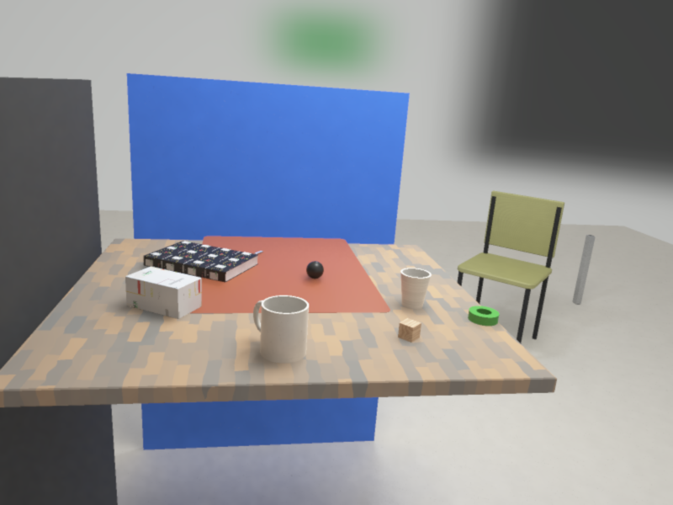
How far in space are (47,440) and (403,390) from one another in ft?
2.570

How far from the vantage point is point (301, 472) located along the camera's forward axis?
1996mm

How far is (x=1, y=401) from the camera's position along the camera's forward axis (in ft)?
2.520

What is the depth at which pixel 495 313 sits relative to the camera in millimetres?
1112

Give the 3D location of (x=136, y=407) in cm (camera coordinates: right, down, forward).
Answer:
(-86.4, 67.1, 231.7)

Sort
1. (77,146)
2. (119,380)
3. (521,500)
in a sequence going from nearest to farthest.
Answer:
1. (119,380)
2. (77,146)
3. (521,500)

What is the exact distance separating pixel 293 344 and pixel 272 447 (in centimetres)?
139.6

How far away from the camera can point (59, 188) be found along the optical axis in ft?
3.840

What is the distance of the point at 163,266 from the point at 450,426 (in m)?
1.574

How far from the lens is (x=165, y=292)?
102.1 centimetres

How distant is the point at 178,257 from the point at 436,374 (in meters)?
0.710

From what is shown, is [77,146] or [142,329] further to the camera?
[77,146]

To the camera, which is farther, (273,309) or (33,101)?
(33,101)

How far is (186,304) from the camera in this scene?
1.040 m

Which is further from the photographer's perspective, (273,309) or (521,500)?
(521,500)

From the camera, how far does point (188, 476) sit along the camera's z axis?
193.5cm

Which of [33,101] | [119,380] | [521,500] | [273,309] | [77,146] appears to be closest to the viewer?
[119,380]

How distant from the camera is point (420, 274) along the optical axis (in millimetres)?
1181

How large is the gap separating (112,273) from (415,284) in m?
0.697

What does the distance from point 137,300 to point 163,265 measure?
0.237 metres

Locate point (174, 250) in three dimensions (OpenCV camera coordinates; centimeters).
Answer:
(-40.9, -0.5, 135.3)

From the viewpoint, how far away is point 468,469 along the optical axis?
2.077 m

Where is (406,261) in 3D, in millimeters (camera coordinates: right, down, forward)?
(195, 24, 1484)
